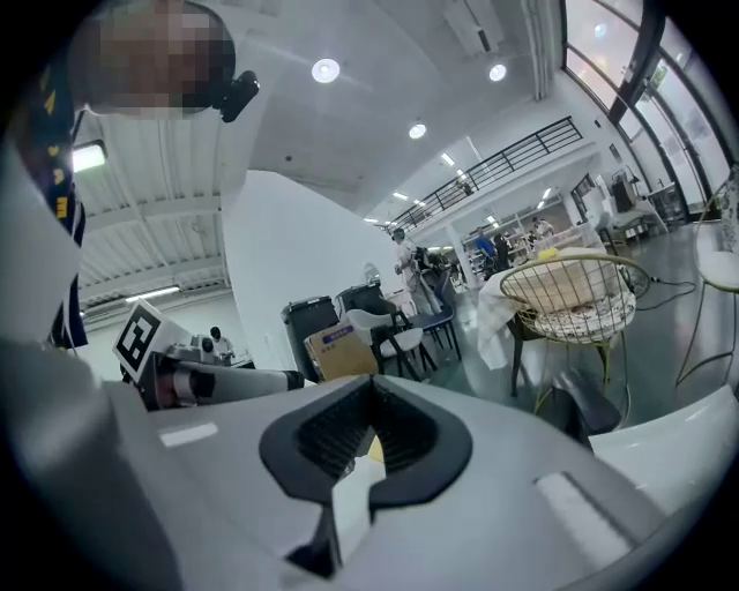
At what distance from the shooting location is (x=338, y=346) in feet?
5.252

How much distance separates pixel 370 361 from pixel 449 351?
2.781 feet

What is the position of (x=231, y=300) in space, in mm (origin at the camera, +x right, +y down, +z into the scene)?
(-3519, 241, 3606)

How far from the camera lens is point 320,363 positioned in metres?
1.425

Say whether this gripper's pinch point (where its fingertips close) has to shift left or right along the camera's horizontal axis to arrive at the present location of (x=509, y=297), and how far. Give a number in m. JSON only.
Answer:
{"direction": "right", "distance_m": 0.602}

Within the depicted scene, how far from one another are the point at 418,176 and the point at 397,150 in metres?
1.284

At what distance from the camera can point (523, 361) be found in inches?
38.93

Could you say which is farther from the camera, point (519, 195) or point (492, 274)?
point (519, 195)

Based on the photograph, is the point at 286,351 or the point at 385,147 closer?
the point at 286,351

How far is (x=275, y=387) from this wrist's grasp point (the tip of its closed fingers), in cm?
7.5

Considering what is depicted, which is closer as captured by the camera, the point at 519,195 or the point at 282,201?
the point at 282,201

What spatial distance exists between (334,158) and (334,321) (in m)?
5.170

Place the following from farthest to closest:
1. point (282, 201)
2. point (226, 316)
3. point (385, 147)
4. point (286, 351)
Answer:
point (385, 147)
point (226, 316)
point (282, 201)
point (286, 351)

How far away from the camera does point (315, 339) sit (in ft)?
4.821

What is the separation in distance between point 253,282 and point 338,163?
5.181 metres

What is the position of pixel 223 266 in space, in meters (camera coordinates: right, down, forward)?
(-2.839, -0.469, 2.674)

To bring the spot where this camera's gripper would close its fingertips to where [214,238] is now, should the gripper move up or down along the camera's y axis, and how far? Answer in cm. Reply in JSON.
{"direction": "up", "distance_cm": 89.9}

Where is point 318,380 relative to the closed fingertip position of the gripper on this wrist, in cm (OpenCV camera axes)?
(-53.0, 80.6, 141.9)

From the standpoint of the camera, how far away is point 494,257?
284.3cm

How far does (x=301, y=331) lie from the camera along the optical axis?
1625 millimetres

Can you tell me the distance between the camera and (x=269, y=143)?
3.361 meters

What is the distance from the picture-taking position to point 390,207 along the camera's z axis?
21.716ft

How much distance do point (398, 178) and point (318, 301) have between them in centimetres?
598.4

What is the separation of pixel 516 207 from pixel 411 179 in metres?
3.671

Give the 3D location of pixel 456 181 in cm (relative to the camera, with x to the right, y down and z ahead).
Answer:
(258.2, -342.4, 465.3)

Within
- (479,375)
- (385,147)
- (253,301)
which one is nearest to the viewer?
(479,375)

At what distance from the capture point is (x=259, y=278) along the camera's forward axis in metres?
1.415
